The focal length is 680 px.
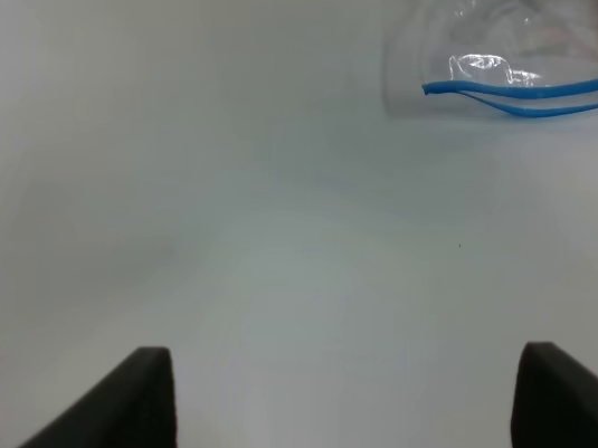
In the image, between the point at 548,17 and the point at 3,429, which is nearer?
the point at 3,429

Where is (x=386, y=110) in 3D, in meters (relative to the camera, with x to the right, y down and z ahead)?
(0.062, -0.081, 0.478)

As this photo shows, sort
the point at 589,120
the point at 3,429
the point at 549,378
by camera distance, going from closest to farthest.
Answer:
1. the point at 549,378
2. the point at 3,429
3. the point at 589,120

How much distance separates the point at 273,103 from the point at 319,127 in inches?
1.51

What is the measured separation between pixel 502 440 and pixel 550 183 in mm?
182

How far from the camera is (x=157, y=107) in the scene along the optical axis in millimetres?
473

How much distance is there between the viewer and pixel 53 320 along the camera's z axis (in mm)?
386

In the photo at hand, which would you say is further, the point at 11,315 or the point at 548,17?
the point at 548,17

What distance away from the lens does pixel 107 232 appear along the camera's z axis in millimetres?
419

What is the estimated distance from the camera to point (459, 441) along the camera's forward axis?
349 millimetres

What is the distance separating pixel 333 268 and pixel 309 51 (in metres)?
0.18

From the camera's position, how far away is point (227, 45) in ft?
1.66

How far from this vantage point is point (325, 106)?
47.7cm

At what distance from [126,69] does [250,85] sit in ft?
0.29

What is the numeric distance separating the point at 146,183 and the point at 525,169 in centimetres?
25.1

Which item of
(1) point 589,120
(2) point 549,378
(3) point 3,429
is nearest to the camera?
(2) point 549,378

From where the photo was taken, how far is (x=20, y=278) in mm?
401

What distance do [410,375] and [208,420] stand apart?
11.1 cm

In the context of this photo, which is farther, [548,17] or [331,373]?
[548,17]

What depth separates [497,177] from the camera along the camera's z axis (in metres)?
0.45

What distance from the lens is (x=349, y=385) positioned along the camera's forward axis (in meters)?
0.37

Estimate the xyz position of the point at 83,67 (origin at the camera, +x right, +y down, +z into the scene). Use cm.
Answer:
(-15.2, -11.0, 48.9)

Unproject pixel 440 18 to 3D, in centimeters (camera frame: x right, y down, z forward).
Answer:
(11.1, -16.1, 53.2)
